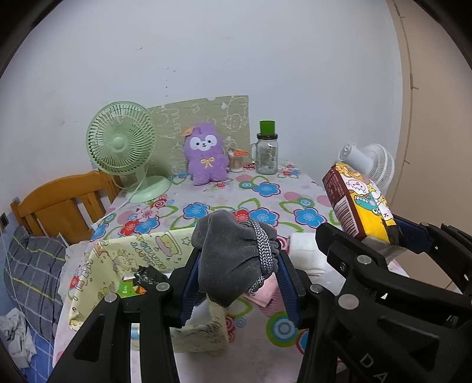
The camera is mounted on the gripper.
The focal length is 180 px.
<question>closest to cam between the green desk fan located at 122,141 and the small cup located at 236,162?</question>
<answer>the green desk fan</answer>
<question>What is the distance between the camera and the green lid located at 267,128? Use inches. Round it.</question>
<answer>22 in</answer>
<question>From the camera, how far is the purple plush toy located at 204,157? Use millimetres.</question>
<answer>584 mm</answer>
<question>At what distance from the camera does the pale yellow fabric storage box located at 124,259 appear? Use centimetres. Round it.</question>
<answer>26 cm</answer>
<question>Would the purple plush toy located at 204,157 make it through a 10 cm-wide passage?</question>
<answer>no</answer>
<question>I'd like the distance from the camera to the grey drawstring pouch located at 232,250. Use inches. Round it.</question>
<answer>4 in</answer>
